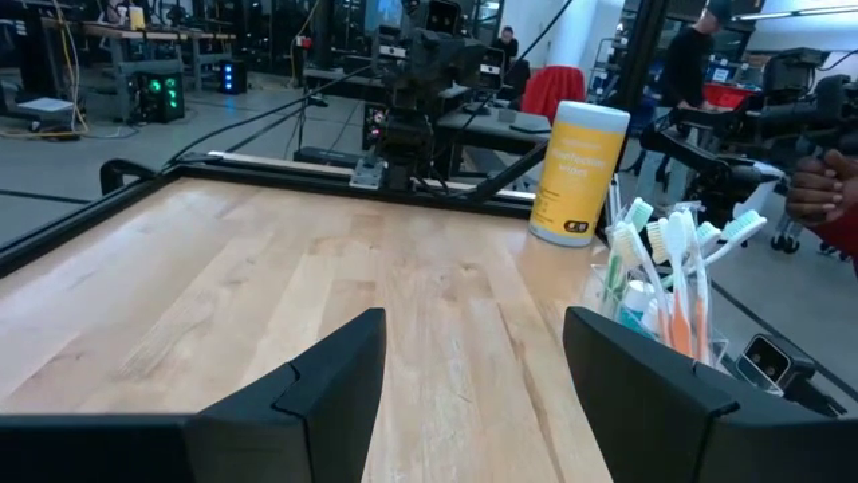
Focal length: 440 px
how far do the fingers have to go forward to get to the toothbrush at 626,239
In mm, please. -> 205 millimeters.
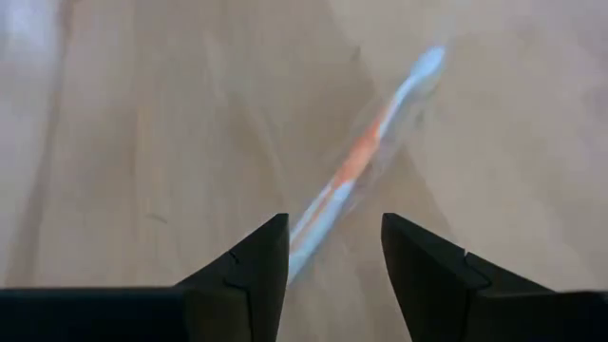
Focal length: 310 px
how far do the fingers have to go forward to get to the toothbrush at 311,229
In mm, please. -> 30 millimeters.
